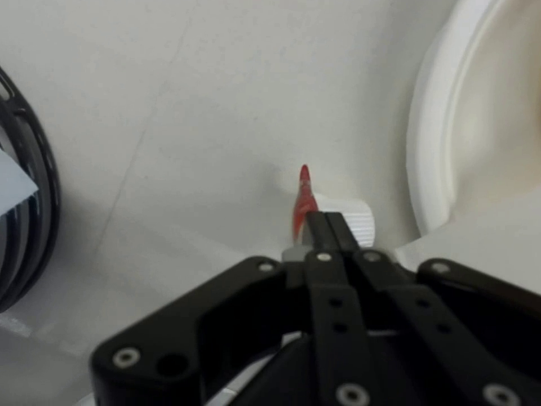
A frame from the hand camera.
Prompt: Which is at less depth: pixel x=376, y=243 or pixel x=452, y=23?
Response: pixel x=452, y=23

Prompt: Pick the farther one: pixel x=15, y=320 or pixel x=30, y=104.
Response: pixel x=15, y=320

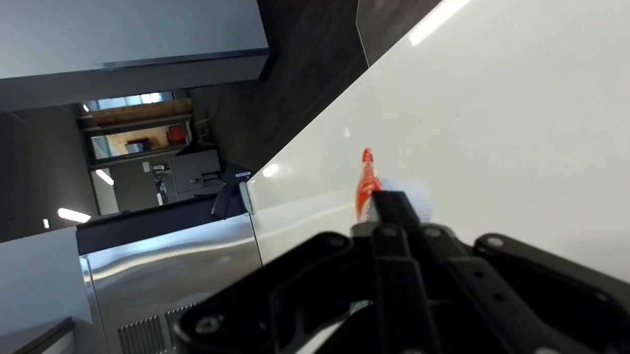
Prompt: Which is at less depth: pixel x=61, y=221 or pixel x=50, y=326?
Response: pixel x=50, y=326

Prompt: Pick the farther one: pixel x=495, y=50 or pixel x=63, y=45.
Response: pixel x=63, y=45

